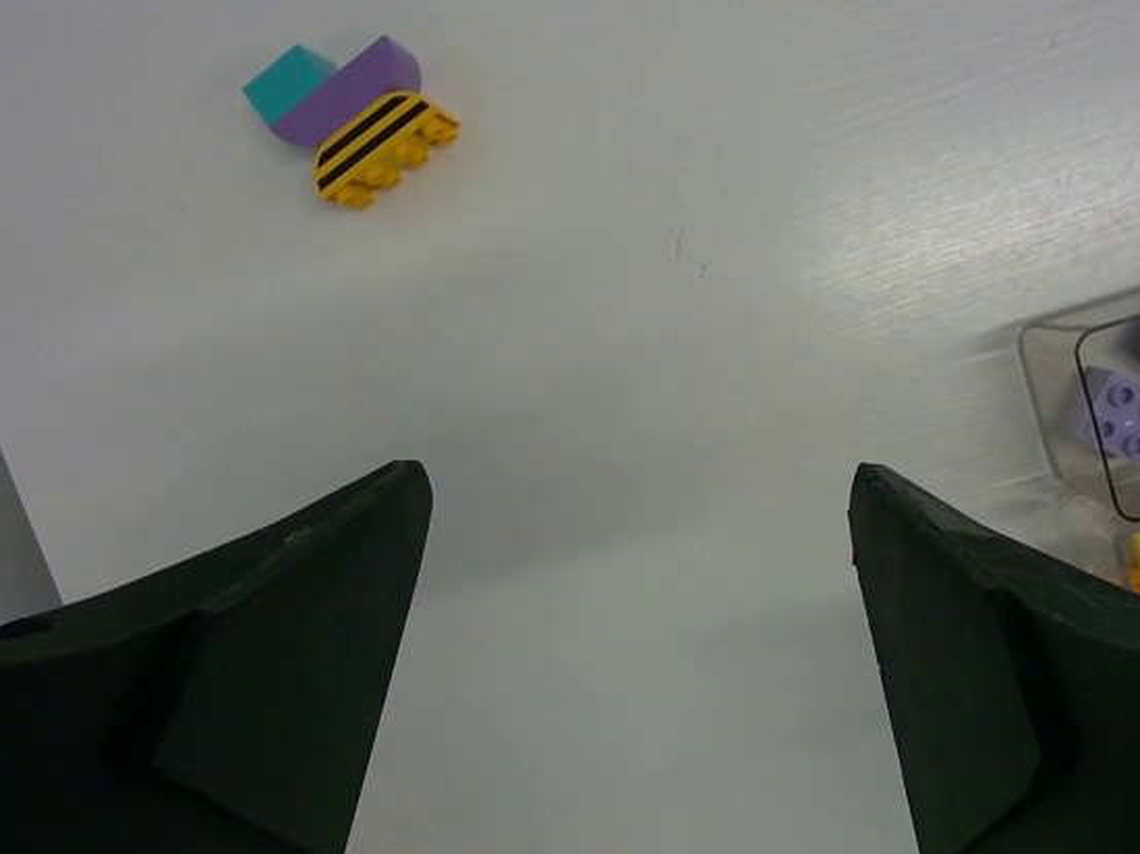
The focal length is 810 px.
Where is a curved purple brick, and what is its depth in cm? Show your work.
Position in the image: (382, 67)
Edges: (297, 143), (411, 54)
Size in pixels = √((411 − 297)² + (143 − 54)²) = 145 px
True size ≈ 6.1 cm
Depth = focal length × true size ÷ size in pixels = 810 × 6.1 ÷ 145 = 34.1 cm
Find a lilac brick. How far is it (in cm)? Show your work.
Position in the image: (1132, 413)
Edges: (1103, 444), (1135, 381)
Size in pixels = √((1135 − 1103)² + (444 − 381)²) = 71 px
True size ≈ 2.9 cm
Depth = focal length × true size ÷ size in pixels = 810 × 2.9 ÷ 71 = 33.1 cm
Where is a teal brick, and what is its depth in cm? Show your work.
Position in the image: (299, 71)
Edges: (256, 107), (318, 55)
Size in pixels = √((318 − 256)² + (107 − 55)²) = 81 px
True size ≈ 3.4 cm
Depth = focal length × true size ÷ size in pixels = 810 × 3.4 ÷ 81 = 34.0 cm
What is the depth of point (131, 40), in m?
0.366
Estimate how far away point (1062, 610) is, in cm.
7.8
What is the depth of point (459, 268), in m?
0.370
